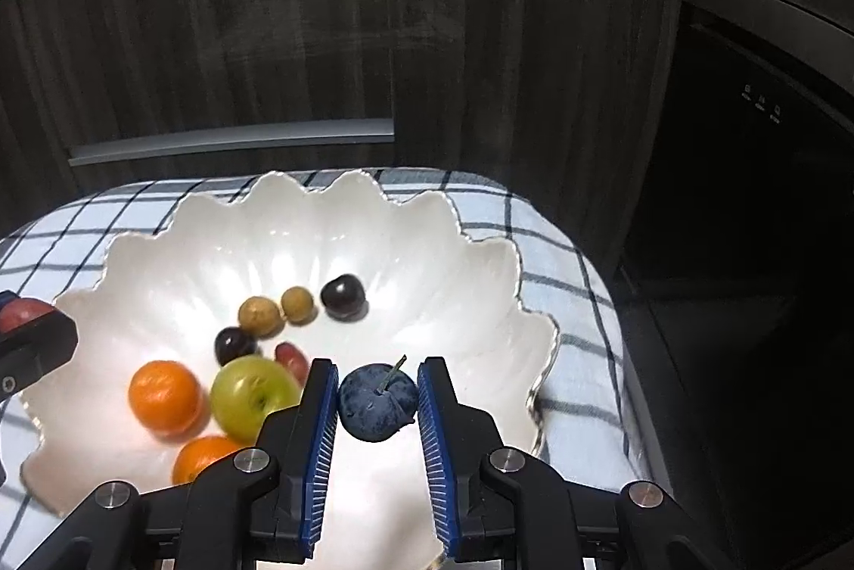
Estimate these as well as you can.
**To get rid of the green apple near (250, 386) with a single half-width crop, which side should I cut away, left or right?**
left

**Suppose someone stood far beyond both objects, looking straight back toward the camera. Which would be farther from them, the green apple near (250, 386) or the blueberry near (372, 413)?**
the blueberry

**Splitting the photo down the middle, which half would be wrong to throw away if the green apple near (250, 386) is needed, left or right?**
left

